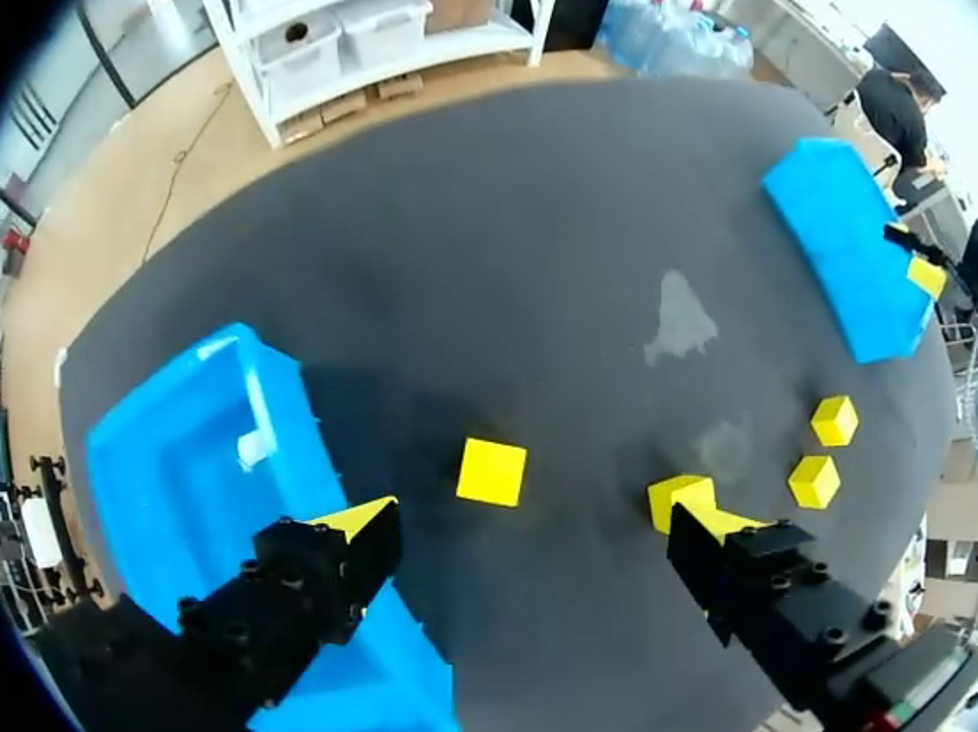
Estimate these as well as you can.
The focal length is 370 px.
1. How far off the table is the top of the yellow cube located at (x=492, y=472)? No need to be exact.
about 28 millimetres
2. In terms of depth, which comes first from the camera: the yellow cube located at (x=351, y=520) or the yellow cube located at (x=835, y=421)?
the yellow cube located at (x=351, y=520)
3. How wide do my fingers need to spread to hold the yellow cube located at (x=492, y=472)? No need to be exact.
about 29 millimetres
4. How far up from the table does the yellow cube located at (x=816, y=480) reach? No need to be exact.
about 32 millimetres
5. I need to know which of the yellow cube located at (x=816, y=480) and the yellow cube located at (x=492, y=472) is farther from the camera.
the yellow cube located at (x=816, y=480)
